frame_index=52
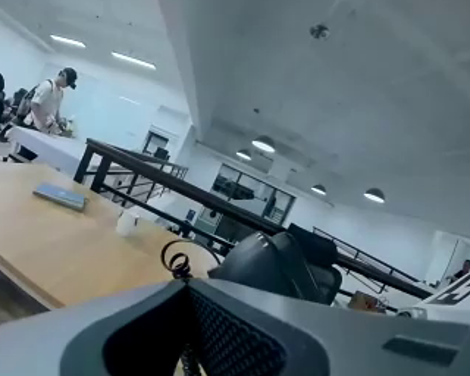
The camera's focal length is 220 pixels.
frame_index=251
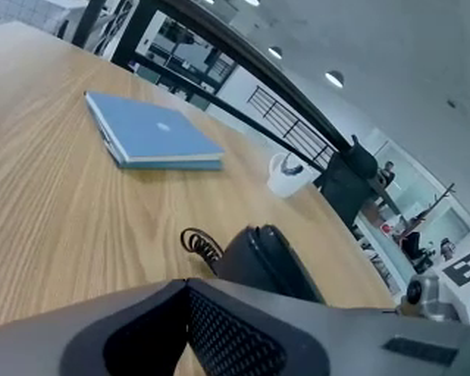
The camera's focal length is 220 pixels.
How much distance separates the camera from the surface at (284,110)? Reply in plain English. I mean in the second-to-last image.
Depth: 4.88 m.

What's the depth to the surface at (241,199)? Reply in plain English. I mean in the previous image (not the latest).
The camera is 6.31 m from the surface at (241,199).

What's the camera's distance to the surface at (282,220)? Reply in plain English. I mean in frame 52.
6.59 m from the camera.

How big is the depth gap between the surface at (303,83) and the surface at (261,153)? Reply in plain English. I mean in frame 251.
5.69 m, approximately.

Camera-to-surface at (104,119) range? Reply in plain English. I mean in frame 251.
That's 0.23 m.

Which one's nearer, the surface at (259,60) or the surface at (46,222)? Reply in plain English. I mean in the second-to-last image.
Pretty sure it's the surface at (46,222).

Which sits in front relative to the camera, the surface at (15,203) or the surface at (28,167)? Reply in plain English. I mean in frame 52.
That would be the surface at (15,203).

